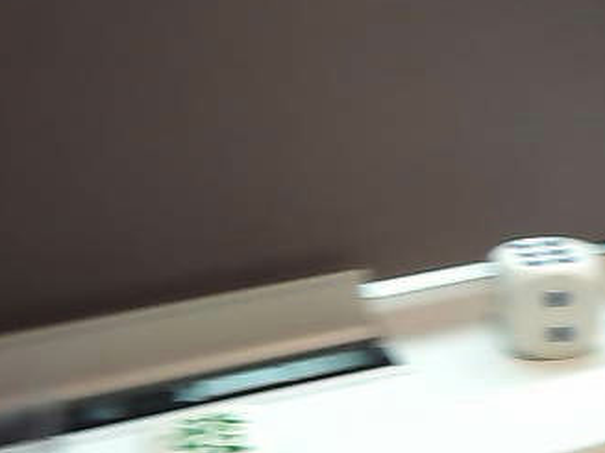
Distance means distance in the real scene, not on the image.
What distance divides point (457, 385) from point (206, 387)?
215 mm

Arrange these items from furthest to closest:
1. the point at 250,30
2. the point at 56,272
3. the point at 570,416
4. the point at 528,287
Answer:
the point at 56,272
the point at 250,30
the point at 528,287
the point at 570,416

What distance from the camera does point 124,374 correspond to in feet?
2.516

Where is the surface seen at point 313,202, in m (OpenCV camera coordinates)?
(0.011, -0.023, 0.793)

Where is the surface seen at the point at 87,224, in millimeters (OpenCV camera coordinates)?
(-190, -2, 761)

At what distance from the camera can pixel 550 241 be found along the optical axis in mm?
728

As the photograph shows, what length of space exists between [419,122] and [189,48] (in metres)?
0.221

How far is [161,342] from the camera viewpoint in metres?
0.768

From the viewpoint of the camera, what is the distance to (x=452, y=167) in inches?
31.77

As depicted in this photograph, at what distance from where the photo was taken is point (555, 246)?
2.340 ft

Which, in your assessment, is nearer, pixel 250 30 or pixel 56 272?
pixel 250 30

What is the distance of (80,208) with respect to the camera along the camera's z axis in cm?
75.5

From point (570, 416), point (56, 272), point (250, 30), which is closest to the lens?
point (570, 416)

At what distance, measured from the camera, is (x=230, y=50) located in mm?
729

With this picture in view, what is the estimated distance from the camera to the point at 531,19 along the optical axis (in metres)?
0.767

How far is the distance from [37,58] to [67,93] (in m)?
0.036

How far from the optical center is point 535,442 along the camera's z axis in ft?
1.949

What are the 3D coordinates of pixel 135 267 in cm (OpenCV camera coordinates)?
(-15.3, 3.7, 78.4)

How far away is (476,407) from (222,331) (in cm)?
24.9

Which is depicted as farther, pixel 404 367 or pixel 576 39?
pixel 576 39

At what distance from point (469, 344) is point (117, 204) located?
0.337 m

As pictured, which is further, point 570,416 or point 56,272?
point 56,272

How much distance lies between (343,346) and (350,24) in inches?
11.40
